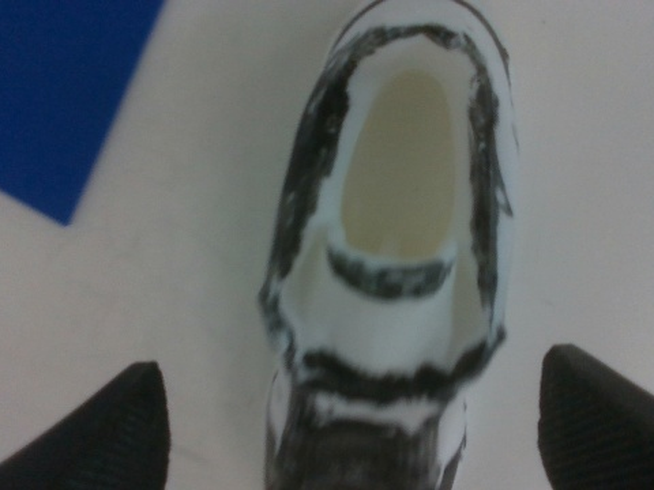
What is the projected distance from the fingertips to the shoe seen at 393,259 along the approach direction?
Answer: 0.013m
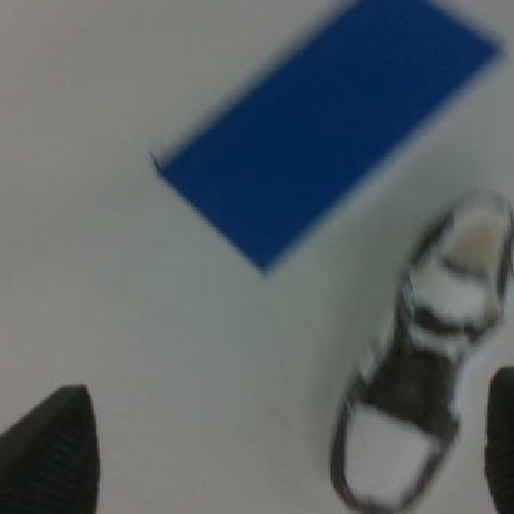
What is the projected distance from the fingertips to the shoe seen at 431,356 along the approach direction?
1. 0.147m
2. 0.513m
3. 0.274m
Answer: 1.
